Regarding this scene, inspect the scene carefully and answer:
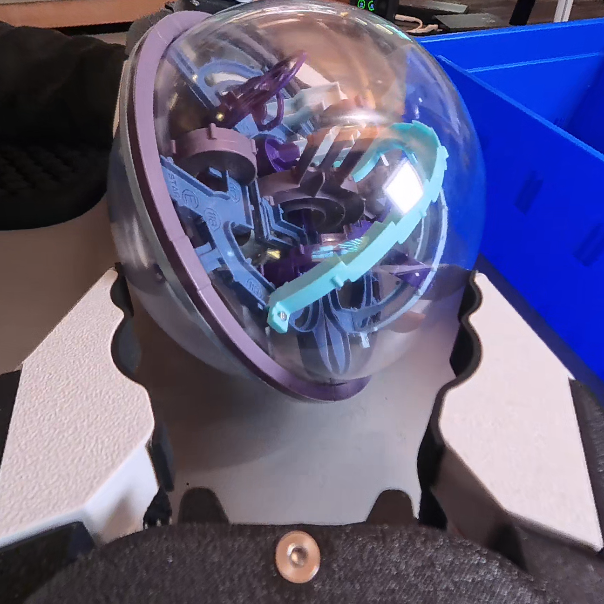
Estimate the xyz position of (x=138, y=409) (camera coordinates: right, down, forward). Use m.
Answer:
(-0.033, 0.021, 0.075)

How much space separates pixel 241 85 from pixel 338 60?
3.3 cm

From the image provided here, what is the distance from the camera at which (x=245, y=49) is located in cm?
12.1

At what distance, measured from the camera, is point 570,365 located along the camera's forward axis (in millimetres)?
217

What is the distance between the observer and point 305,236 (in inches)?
4.53

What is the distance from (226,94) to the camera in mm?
117

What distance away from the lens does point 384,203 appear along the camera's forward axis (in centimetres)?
11.4

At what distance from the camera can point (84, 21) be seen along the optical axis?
546mm

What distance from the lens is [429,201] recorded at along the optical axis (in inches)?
4.47

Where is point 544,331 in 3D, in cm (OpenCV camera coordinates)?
(14.9, 1.8, 23.1)

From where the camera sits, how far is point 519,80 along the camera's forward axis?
31.7 centimetres

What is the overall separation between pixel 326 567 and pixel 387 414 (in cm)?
15.5

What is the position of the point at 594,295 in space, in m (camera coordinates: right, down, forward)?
(0.152, -0.004, 0.196)

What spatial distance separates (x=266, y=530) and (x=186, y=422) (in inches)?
5.95

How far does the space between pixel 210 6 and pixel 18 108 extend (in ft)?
0.611

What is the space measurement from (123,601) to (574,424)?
8.0cm

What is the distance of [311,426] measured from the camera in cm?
19.2
